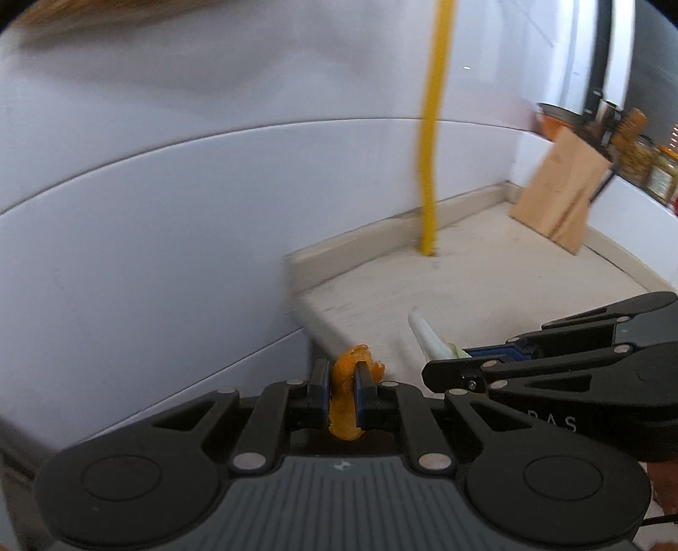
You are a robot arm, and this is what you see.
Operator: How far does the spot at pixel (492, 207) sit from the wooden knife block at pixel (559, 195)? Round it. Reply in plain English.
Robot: The Euclidean distance from the wooden knife block at pixel (559, 195) to the spot at pixel (492, 207) measures 14 centimeters.
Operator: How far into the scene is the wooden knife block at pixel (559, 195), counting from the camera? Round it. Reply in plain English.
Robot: The wooden knife block at pixel (559, 195) has a depth from the camera of 45 centimeters.
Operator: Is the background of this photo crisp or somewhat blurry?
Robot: somewhat blurry
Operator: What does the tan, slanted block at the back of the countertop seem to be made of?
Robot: wood
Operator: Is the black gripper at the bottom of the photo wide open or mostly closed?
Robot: The gripper is mostly closed, with its two fingers close together.
